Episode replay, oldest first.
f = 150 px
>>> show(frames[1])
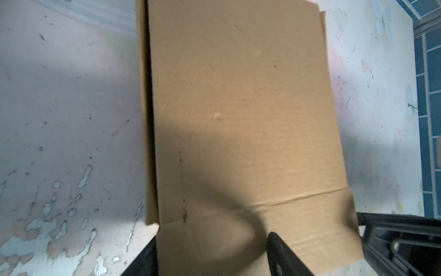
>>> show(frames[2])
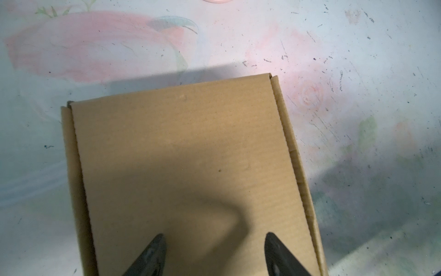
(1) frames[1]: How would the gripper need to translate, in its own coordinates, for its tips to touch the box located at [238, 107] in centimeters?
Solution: 1.6 centimeters to the right, 6.7 centimeters up and 3.5 centimeters forward in the gripper frame.
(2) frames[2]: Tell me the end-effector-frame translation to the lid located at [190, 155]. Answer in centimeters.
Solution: About 1.5 centimeters to the left, 3.7 centimeters up and 3.3 centimeters forward.
